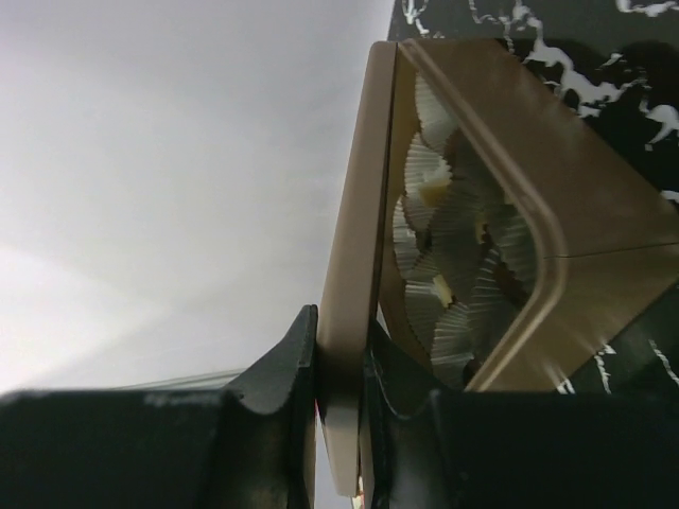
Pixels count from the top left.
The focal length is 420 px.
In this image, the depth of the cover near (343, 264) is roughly 12.0cm.
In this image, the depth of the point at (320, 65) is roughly 45.4cm.
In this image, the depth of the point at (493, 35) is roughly 24.3cm.
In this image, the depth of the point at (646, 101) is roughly 15.6cm.
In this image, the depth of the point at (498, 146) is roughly 16.1cm.
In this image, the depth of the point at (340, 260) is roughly 12.1cm.
